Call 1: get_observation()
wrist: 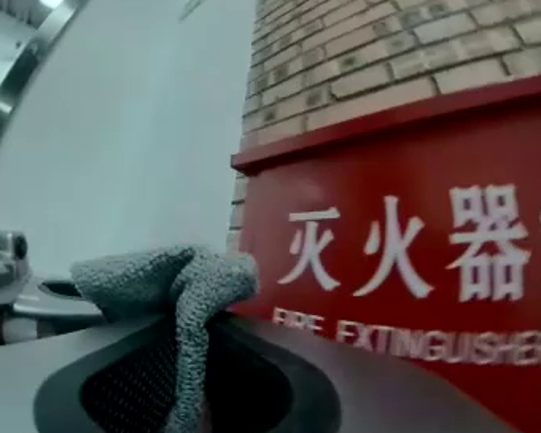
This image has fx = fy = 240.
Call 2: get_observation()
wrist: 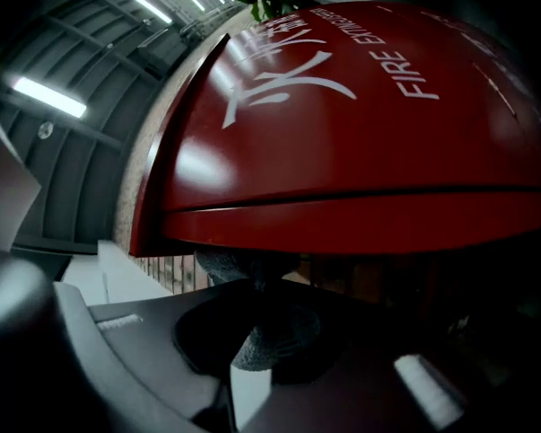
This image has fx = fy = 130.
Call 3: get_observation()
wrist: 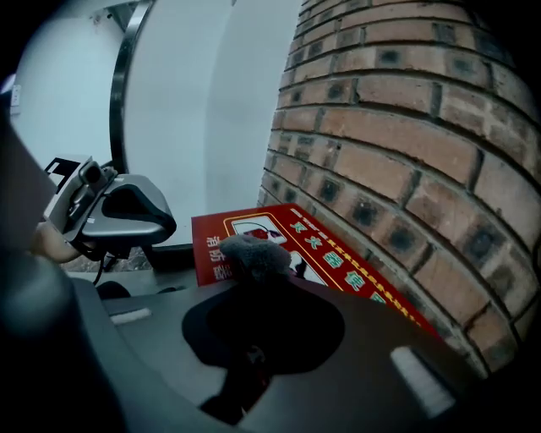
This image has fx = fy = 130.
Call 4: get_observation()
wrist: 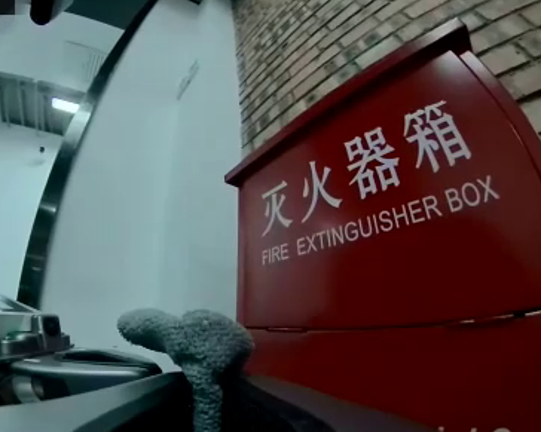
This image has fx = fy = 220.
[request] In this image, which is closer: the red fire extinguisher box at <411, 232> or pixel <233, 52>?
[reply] red fire extinguisher box at <411, 232>
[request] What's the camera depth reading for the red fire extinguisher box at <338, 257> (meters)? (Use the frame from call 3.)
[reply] 0.15
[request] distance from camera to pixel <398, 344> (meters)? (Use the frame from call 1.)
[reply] 0.14
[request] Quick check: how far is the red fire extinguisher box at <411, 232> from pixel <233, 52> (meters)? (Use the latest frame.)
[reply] 1.31
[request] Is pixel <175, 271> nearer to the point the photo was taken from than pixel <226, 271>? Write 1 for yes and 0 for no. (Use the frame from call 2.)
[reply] 0
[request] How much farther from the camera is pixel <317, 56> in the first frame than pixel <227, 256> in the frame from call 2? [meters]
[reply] 0.41
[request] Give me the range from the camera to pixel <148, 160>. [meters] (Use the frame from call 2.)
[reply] 0.09
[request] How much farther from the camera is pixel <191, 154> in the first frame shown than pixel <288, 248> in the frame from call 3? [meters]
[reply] 0.36
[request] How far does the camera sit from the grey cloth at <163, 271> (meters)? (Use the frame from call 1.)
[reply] 0.09
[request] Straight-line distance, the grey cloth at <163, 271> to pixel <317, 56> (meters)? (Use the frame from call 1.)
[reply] 0.59
